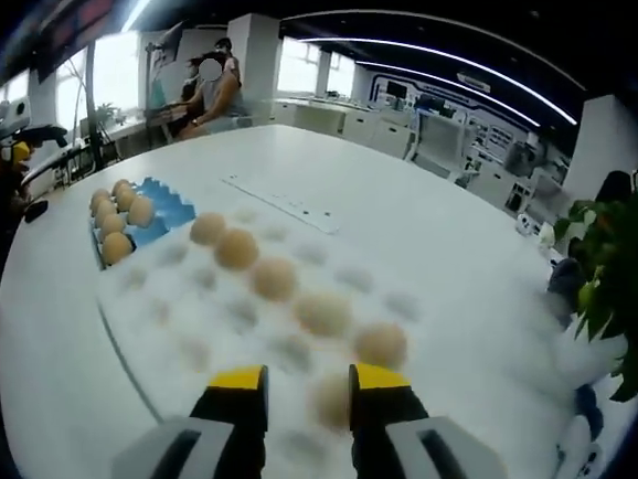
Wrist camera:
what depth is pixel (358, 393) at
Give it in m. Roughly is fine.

It's about 0.07m away.

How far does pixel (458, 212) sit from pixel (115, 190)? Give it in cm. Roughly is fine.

roughly 73cm

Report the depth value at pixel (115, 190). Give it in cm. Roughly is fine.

It's about 29cm away.

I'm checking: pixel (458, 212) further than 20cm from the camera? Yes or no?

Yes

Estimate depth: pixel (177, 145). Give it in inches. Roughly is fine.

27in from the camera.

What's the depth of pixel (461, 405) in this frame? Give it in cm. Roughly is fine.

Its depth is about 14cm.

